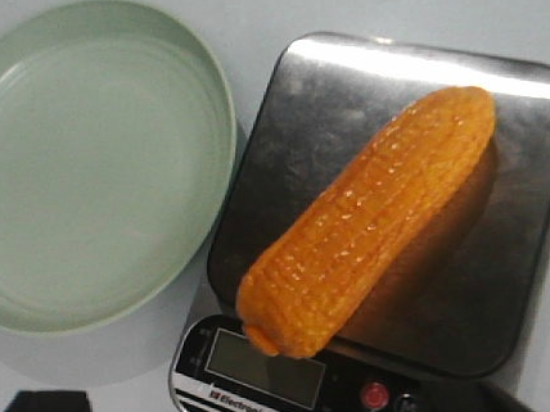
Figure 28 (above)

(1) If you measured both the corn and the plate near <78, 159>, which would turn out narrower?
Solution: the corn
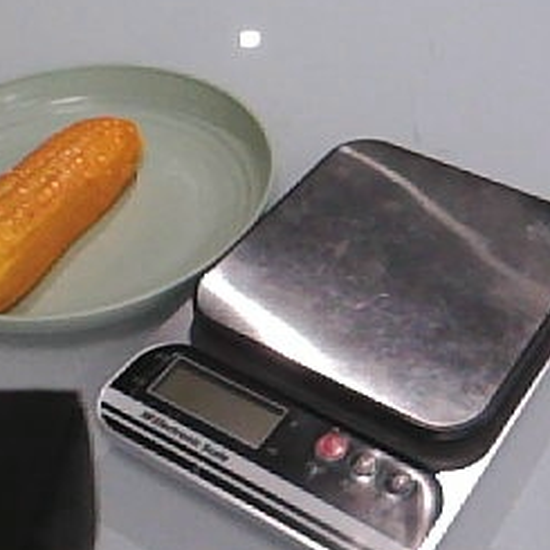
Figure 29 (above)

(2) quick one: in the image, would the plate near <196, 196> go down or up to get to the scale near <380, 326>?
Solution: down
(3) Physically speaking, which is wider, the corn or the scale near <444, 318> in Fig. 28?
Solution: the scale
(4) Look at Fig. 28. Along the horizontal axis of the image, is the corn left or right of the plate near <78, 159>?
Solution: right
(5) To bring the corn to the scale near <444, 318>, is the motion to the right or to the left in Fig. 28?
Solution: right
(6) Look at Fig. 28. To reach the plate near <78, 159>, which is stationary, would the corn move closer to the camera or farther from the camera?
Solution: farther
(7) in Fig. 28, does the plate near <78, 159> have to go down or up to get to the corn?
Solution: down
